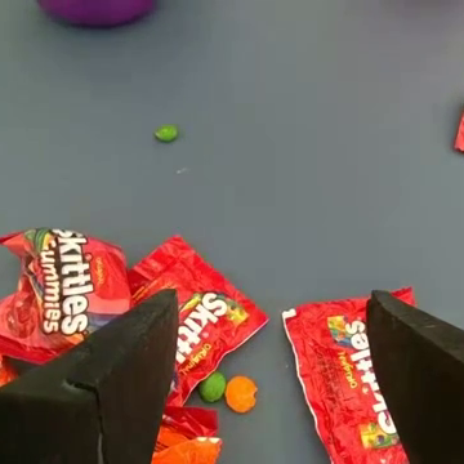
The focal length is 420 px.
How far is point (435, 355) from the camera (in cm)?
7.5
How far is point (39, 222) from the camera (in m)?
0.251
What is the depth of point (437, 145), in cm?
30.3
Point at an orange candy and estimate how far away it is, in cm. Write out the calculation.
Position in the image: (241, 388)
Endpoints: (241, 377), (241, 413)
Apparent size = 413 - 377 = 36 px
Actual size ≈ 1.6 cm
Distance = focal length · actual size / apparent size = 420 · 1.6 / 36 = 18.7 cm
